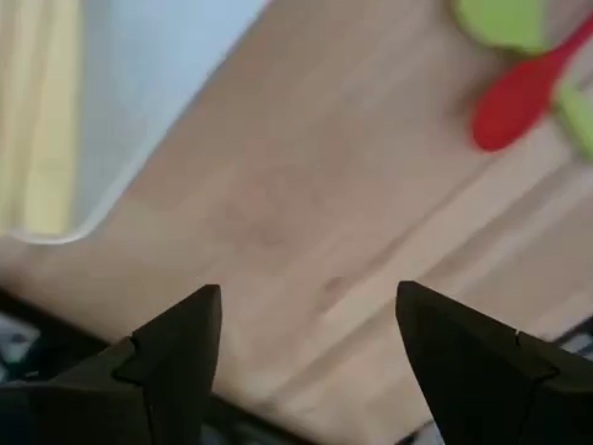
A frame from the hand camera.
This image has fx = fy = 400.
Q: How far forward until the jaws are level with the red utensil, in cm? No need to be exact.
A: Around 16 centimetres.
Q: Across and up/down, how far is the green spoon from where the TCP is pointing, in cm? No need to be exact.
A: Right 13 centimetres and up 9 centimetres.
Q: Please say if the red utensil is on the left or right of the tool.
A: Right.
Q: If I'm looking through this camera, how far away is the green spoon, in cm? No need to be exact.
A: Around 23 centimetres.
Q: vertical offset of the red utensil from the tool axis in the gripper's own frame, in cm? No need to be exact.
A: Up 4 centimetres.
